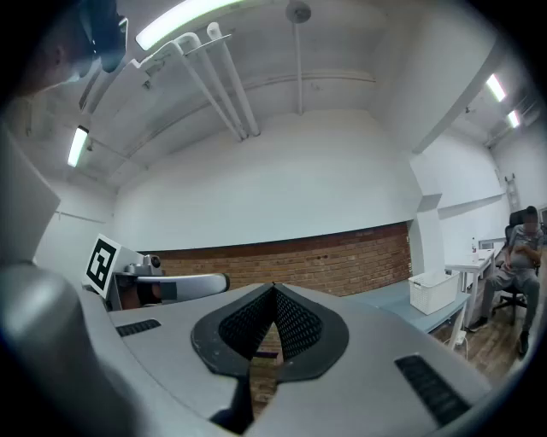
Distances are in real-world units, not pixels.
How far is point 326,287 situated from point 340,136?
1746 mm

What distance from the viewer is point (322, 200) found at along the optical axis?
1.217 m

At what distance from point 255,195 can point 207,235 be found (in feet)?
2.321

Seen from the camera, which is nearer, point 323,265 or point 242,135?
point 323,265

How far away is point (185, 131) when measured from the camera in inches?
57.36

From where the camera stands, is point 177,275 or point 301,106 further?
point 177,275

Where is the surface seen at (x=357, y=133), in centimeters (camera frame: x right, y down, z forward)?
(106.4, -112.3, 129.2)

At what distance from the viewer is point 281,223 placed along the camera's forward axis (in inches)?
48.89

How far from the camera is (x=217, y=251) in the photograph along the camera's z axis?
145.3 cm

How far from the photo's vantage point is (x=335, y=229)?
1151mm

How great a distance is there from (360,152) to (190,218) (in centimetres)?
219.8

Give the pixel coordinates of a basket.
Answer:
(432, 293)

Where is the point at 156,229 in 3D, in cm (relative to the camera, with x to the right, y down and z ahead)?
(-174.1, 11.9, 151.6)

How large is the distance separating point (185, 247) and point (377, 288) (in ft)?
7.393

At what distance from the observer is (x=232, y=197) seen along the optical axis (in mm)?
1379

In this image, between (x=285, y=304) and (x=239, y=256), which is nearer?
(x=285, y=304)

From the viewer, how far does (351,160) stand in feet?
4.073

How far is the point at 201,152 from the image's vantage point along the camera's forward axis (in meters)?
1.606
